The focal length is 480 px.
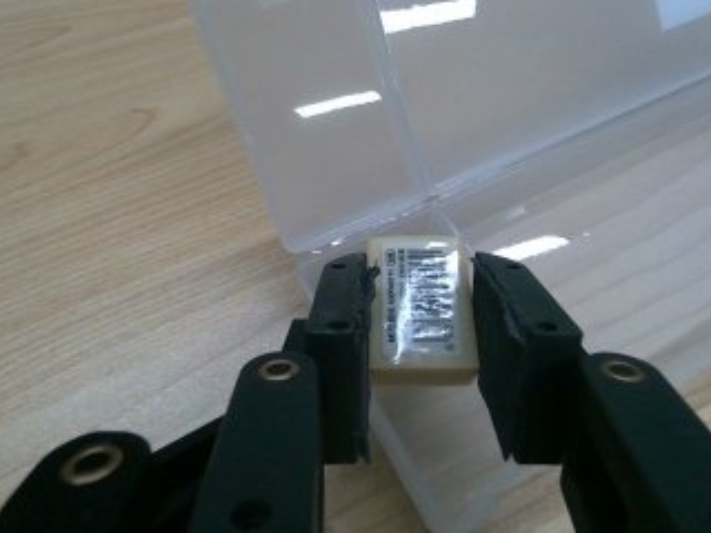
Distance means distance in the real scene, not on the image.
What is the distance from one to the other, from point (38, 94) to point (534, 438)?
0.20 m

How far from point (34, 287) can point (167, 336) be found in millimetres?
43

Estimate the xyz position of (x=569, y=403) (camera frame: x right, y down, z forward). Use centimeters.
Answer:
(3.3, 2.1, 7.3)

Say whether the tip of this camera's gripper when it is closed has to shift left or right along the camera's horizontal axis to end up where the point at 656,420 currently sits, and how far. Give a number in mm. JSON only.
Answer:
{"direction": "right", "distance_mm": 23}

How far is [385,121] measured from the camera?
0.13 metres

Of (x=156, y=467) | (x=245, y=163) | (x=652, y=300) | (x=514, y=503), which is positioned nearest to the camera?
(x=156, y=467)

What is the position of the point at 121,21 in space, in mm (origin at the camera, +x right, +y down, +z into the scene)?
(-98, -103, 204)

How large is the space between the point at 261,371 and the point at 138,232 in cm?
9.9

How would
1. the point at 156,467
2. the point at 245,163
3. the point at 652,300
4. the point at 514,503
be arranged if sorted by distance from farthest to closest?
the point at 245,163, the point at 652,300, the point at 514,503, the point at 156,467

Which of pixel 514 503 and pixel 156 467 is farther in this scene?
pixel 514 503

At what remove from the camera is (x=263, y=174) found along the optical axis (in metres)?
0.12

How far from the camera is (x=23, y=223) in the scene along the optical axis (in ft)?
0.50

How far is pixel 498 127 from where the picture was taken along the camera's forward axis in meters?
0.14

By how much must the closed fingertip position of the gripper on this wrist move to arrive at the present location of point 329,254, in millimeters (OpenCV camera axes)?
(-20, -11, 12)

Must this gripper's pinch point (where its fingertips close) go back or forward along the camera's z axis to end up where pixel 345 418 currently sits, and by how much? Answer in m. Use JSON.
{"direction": "back", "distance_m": 0.036}

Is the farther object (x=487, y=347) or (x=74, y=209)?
(x=74, y=209)

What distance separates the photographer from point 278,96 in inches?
4.48

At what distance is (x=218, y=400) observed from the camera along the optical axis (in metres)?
0.12

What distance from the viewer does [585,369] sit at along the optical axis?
0.223ft

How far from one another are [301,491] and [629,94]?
16.4cm

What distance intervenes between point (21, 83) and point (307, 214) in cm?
13.9

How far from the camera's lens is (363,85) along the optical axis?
4.77 inches

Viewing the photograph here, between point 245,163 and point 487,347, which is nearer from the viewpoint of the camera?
point 487,347

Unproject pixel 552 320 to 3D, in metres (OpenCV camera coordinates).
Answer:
(0.031, 0.009, 0.075)

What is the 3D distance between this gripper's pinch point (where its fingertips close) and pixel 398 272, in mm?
14

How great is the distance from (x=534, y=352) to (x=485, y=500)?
2.30 inches

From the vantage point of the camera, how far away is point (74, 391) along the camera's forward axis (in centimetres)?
12.5
